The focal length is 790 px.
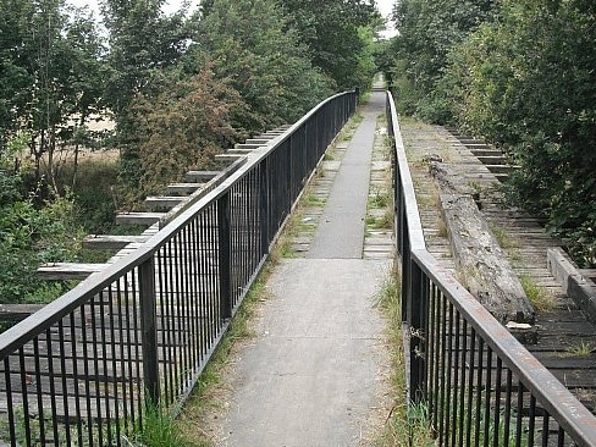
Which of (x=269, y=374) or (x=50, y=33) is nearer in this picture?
(x=269, y=374)

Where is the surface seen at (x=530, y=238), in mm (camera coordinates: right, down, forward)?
(2691, 178, 9278)

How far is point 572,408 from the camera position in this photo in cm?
184

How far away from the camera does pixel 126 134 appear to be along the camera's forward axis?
22.3m

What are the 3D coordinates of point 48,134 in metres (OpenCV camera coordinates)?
(-8.24, -2.92, 25.84)

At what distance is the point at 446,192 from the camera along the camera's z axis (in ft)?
33.1

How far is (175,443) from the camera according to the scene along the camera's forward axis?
3.59 meters

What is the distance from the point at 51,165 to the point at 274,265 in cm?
2079

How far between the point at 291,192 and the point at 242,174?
12.9 feet

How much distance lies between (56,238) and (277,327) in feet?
27.0

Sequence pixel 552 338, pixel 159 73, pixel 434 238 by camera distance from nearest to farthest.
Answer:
pixel 552 338 → pixel 434 238 → pixel 159 73

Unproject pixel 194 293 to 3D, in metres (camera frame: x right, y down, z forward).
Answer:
(-0.60, 0.41, 4.60)

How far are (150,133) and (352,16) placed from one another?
24617 millimetres

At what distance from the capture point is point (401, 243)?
20.1 ft

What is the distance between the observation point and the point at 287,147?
9.72 m

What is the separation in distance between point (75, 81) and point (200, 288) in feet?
71.9

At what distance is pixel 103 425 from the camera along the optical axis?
3.47 metres

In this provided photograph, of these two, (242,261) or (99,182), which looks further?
(99,182)

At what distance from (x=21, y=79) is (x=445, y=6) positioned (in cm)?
1586

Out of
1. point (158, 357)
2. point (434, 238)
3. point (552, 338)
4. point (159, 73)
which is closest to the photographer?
point (158, 357)

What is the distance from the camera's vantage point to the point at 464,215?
26.4 ft

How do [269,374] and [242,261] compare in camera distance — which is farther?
[242,261]

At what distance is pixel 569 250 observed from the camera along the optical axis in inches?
345
